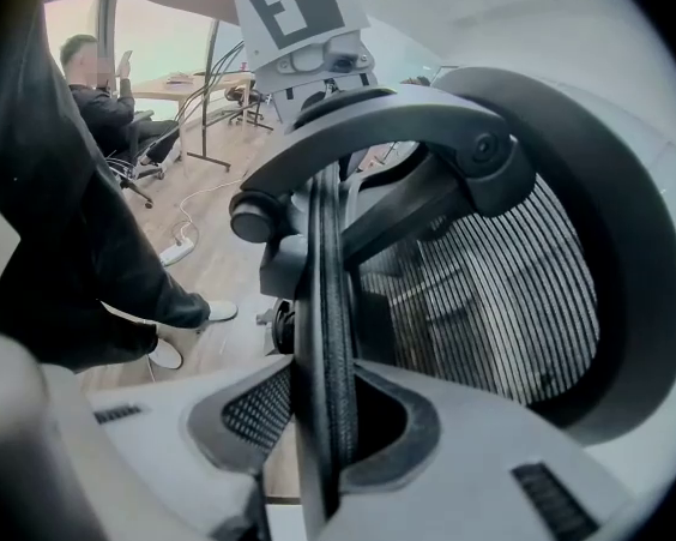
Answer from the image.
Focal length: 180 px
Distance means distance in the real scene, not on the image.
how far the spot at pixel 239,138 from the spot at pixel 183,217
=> 144.7 centimetres
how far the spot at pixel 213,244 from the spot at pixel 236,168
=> 94.2 centimetres
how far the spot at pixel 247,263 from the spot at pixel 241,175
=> 98.1 centimetres
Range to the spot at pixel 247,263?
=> 111.1 centimetres
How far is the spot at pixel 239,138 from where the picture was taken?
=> 175.0 centimetres
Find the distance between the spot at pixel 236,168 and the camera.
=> 148.3 centimetres
